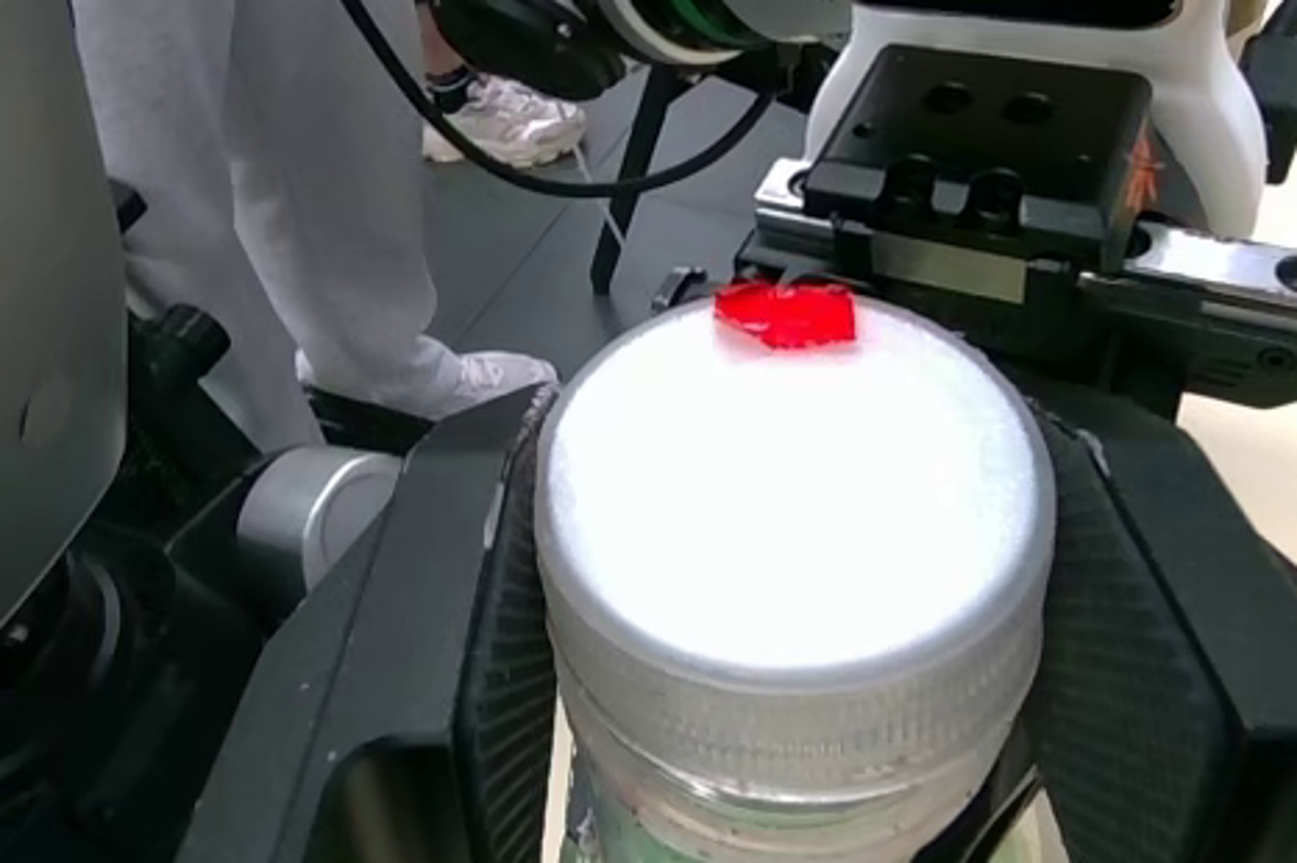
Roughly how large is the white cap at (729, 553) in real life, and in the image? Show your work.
Actual span ≈ 3.5 cm
Opposite edges: (541, 557), (1048, 548)
Span in pixels = √((1048 − 541)² + (557 − 548)²) = 507 px
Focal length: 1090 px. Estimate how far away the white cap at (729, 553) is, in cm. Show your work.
Depth = focal length × actual span / span in pixels = 1090 × 3.5 / 507 = 7.5 cm
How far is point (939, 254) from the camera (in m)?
0.13
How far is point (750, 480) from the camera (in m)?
0.08
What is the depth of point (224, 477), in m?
0.47
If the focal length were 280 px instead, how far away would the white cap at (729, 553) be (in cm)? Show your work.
Depth = focal length × actual span / span in pixels = 280 × 3.5 / 507 = 1.9 cm
